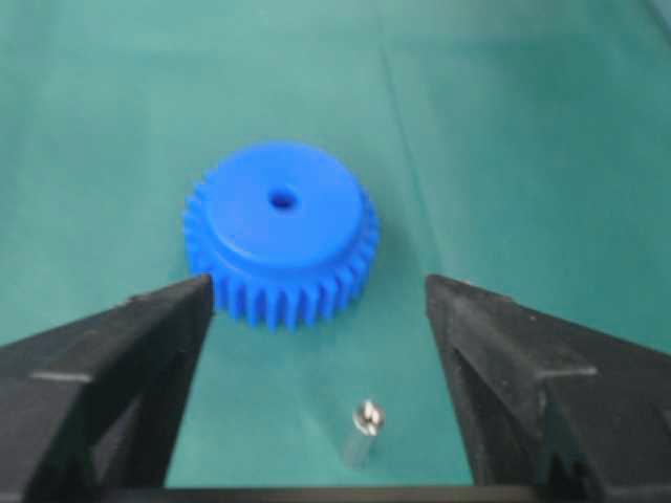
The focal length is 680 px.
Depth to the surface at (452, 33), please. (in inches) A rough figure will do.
19 in
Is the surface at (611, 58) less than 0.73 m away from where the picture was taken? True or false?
true
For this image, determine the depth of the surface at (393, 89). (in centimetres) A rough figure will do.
45 cm
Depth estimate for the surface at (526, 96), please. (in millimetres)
451 mm
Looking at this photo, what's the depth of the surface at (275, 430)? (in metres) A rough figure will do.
0.30 m
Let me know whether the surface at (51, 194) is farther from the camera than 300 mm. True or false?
true
